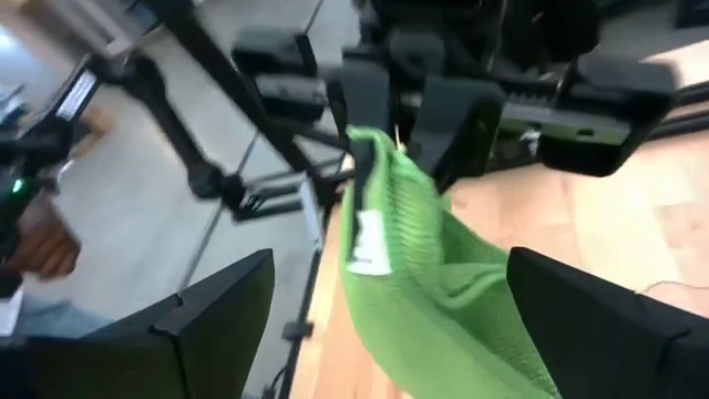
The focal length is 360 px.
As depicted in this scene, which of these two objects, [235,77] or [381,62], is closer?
[381,62]

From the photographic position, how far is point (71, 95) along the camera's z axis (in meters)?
0.56

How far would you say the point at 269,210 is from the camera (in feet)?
2.72

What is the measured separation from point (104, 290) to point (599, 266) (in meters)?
3.13

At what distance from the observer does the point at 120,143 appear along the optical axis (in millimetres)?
4598

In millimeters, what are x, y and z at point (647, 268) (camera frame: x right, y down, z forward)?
(350, 79, 425)

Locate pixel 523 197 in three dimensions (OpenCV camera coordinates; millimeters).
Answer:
(262, -7, 559)

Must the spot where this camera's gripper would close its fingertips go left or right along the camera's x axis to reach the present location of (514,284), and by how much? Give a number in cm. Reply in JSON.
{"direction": "right", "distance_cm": 3.6}

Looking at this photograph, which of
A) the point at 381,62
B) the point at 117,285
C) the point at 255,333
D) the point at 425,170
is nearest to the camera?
the point at 255,333

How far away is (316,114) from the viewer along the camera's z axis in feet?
0.67

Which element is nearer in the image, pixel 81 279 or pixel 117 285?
pixel 117 285

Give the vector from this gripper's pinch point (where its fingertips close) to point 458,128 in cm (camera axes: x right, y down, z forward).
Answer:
(2.9, -4.8, 3.0)

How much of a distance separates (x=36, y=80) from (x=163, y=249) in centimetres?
438.1

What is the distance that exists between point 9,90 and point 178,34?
21.032 ft

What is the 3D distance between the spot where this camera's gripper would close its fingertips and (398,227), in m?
0.01

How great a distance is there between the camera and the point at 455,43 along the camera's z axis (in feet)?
0.50

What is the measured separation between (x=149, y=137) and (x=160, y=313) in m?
4.87

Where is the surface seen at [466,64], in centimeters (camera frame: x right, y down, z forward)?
(4.8, -5.9, 15.4)

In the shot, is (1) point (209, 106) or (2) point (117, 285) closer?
(2) point (117, 285)

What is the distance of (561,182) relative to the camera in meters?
0.54

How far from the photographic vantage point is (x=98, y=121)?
5.21 meters

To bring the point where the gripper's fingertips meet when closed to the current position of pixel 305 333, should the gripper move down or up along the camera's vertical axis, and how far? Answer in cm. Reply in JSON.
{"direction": "down", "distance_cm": 19.8}

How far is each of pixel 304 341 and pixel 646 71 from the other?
57.3cm

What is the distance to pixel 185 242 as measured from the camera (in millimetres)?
2522

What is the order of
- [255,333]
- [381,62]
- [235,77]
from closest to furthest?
1. [255,333]
2. [381,62]
3. [235,77]

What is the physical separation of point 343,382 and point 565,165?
1.518ft

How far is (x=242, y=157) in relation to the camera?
2.91m
